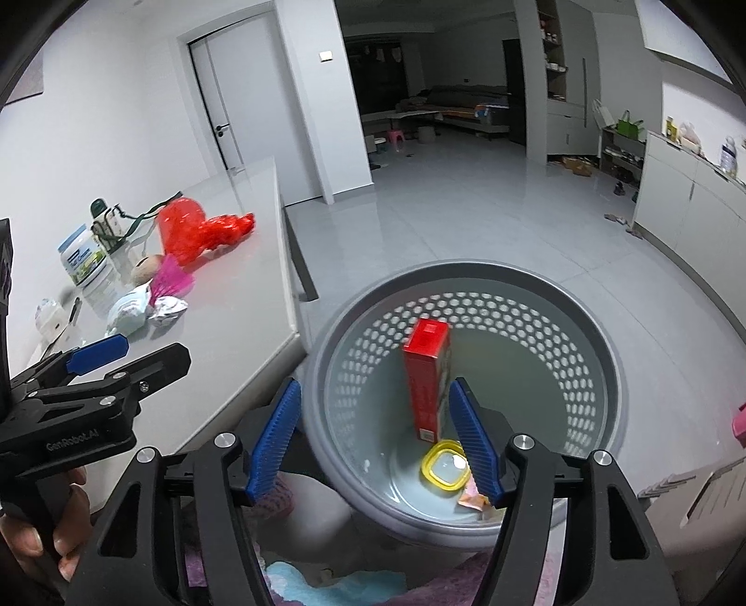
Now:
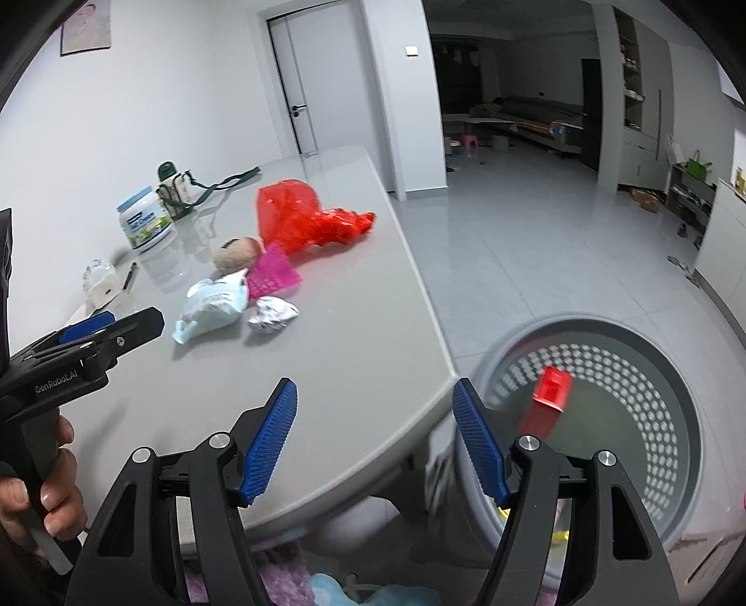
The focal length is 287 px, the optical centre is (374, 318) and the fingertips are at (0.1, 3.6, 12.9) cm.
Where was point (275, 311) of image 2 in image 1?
[167, 306]
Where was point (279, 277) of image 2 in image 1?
[174, 280]
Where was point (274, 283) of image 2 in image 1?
[172, 286]
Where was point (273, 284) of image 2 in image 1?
[171, 287]
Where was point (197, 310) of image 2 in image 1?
[115, 318]
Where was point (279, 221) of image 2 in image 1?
[173, 234]
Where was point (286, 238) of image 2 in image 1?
[181, 248]
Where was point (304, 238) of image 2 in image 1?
[195, 245]
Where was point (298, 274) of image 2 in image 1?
[192, 276]
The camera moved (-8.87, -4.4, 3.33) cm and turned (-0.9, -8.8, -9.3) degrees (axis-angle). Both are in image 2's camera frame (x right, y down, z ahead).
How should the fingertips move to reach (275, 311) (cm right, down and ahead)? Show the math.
In image 1: (167, 306)
Lens distortion: too large to triangulate
Depth: about 25.2 cm
Right of the camera: about -9.1 cm
Down from the camera: about -0.6 cm
From the fingertips = (right, down, depth) - fingertips = (-9.1, -0.6, 25.2) - (0.1, 3.6, 12.9) = (-9.2, -4.2, 12.3) cm
Is that point where the fingertips would close? no
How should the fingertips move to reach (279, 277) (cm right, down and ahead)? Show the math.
In image 1: (174, 280)
Lens distortion: too large to triangulate
Depth: about 28.8 cm
Right of the camera: about -10.0 cm
Down from the camera: about -4.3 cm
From the fingertips = (right, down, depth) - fingertips = (-10.0, -4.3, 28.8) - (0.1, 3.6, 12.9) = (-10.1, -7.9, 15.9) cm
Is that point where the fingertips would close? no
